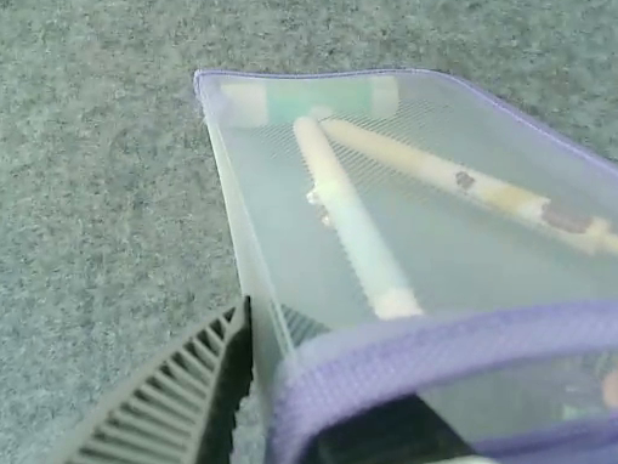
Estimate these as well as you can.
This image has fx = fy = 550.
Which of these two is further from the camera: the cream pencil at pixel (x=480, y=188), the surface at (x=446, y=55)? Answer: the surface at (x=446, y=55)
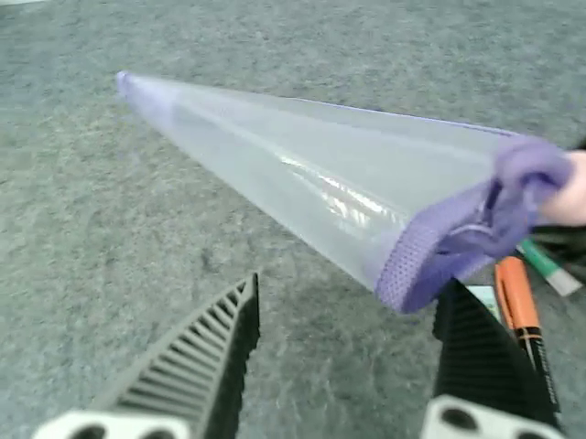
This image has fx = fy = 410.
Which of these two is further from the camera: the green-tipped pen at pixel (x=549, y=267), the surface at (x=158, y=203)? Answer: the surface at (x=158, y=203)
